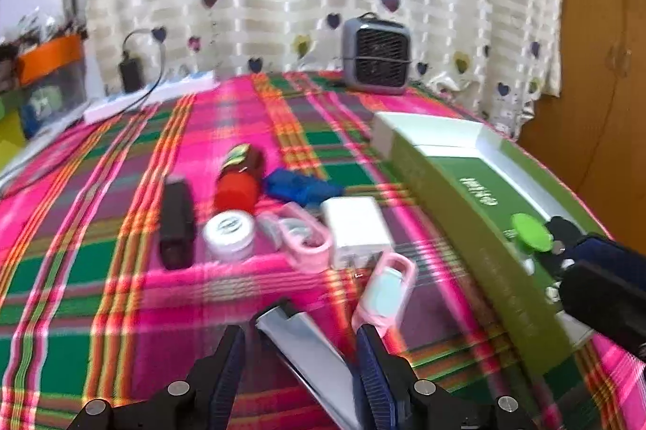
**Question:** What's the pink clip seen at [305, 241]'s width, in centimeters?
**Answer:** I'd put it at 2.5 cm.

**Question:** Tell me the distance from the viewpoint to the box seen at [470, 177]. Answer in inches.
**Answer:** Maybe 9.1 in.

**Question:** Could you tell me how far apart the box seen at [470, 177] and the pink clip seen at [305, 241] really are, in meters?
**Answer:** It comes to 0.186 m.

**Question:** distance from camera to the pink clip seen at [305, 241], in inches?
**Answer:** It's 6.1 in away.

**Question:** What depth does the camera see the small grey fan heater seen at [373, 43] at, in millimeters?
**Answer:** I'd say 349 mm.

